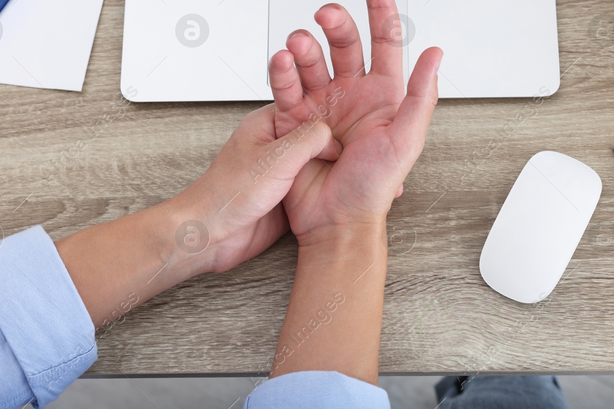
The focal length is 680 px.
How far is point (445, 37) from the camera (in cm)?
55.4
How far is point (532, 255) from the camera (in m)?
0.500
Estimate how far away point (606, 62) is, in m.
0.555
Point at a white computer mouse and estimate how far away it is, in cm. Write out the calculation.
Position in the image: (540, 227)
Edges: (504, 294), (575, 159)
Size in pixels = √((575 - 504)² + (294 - 159)²) = 153 px
True size ≈ 11.3 cm
Distance from the camera = focal length · true size / size in pixels = 680 · 11.3 / 153 = 50.2 cm
